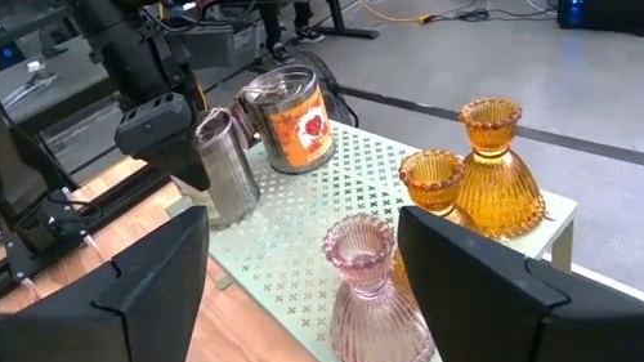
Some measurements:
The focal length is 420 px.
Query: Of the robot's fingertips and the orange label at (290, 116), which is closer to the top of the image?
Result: The orange label at (290, 116)
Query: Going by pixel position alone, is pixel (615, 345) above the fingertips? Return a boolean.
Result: False
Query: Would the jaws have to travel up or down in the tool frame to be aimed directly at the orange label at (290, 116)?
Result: Down
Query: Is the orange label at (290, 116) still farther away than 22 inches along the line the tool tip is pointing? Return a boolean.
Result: False
